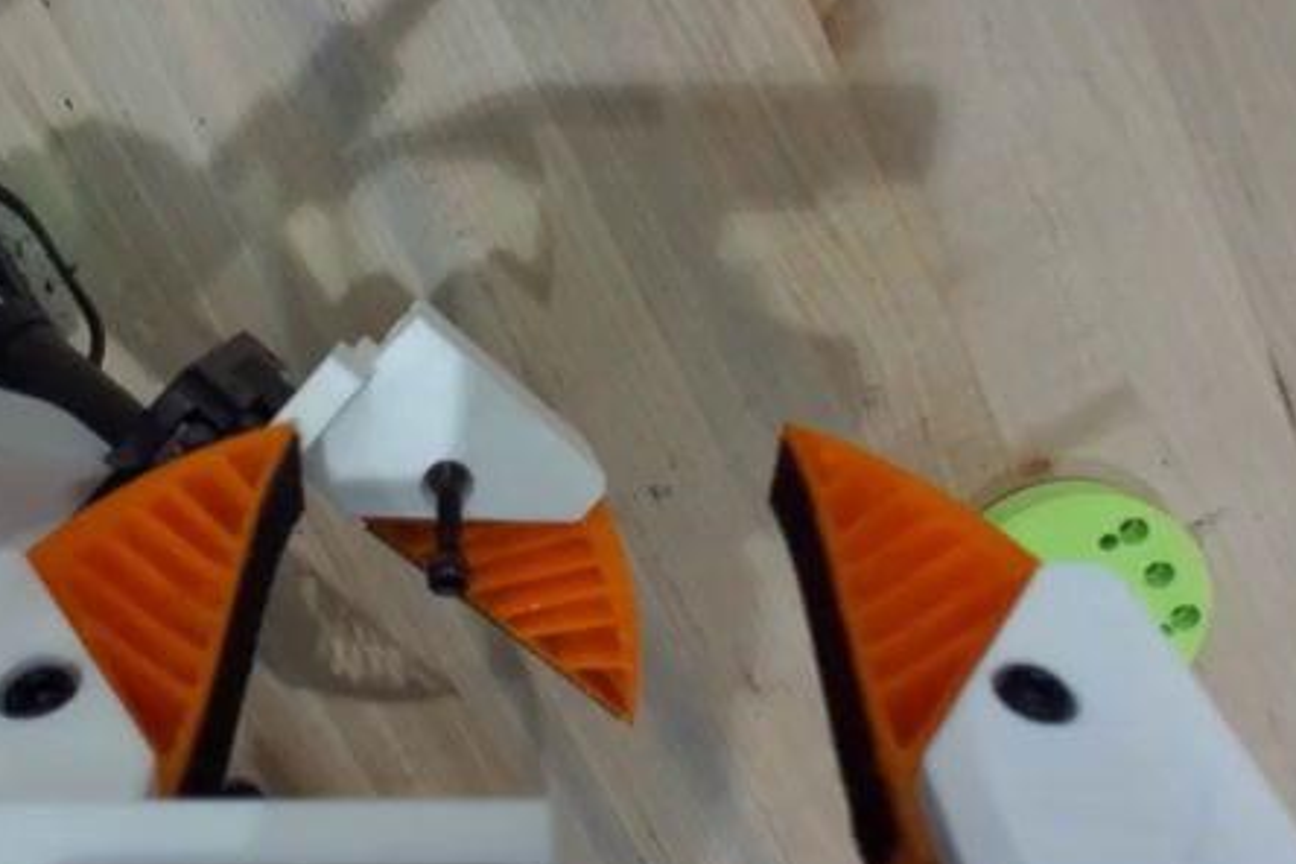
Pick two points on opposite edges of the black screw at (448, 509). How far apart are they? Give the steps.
Physical span ≈ 2.6 cm
Edges: (448, 459), (448, 594)
Span in pixels = 594 - 459 = 135 px
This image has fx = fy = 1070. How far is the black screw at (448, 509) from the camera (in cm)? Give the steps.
Depth = focal length * physical span / span in pixels = 1070 * 2.6 / 135 = 20.6 cm
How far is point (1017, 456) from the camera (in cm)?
37.3
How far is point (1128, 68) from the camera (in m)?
0.345
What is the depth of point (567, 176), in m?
0.360
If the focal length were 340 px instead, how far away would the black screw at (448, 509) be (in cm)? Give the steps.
Depth = focal length * physical span / span in pixels = 340 * 2.6 / 135 = 6.5 cm
